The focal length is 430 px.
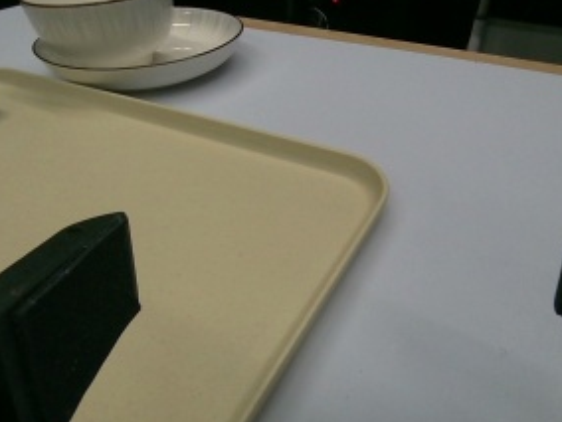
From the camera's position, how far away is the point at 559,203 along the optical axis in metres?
0.228

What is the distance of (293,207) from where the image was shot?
227 mm

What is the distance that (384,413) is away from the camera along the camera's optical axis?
0.477 ft

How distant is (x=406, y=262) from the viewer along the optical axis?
7.81 inches

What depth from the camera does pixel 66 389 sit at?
0.228ft

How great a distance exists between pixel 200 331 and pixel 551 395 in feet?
0.429

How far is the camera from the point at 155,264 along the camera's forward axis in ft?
0.660

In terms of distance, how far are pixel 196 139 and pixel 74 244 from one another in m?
0.215

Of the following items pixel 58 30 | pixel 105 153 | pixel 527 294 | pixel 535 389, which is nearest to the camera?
pixel 535 389

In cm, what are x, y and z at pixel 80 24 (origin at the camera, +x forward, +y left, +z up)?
(31.8, 14.5, 13.5)

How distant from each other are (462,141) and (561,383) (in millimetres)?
172

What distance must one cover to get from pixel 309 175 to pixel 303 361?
0.379 feet

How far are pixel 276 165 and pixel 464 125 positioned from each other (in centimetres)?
14.2

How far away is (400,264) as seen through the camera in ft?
0.649

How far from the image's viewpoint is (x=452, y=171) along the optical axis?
0.255 metres

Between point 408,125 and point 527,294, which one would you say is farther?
point 408,125

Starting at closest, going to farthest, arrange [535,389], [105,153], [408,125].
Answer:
[535,389], [105,153], [408,125]

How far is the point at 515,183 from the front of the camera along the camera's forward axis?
0.243m

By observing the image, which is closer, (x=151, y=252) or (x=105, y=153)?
(x=151, y=252)

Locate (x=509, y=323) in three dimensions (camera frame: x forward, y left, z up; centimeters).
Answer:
(17.0, -9.3, -4.6)

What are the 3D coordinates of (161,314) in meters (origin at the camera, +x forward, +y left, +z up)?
(0.179, 0.049, -0.042)

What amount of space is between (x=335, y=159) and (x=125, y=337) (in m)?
0.141

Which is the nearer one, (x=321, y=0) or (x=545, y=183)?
(x=545, y=183)
